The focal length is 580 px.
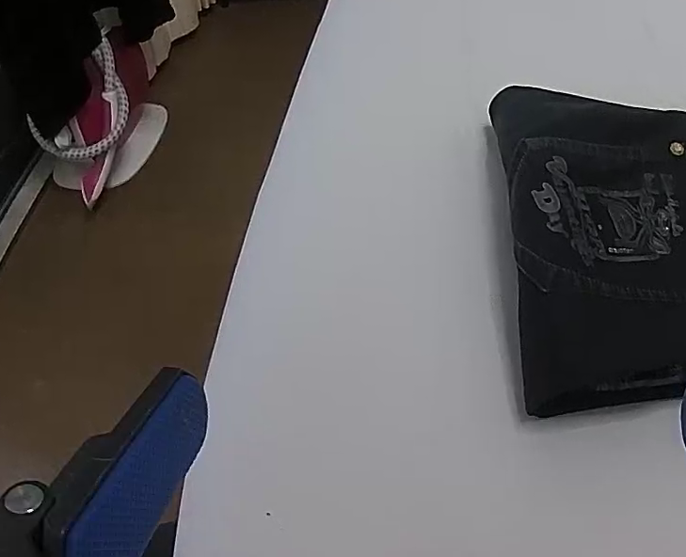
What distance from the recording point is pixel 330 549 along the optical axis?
0.270 metres

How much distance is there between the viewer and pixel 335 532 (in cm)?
27.6

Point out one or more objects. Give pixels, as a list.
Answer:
- grey bed sheet [555, 27]

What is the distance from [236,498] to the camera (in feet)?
0.964

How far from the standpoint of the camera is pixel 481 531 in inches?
10.45

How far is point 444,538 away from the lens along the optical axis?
0.871 feet
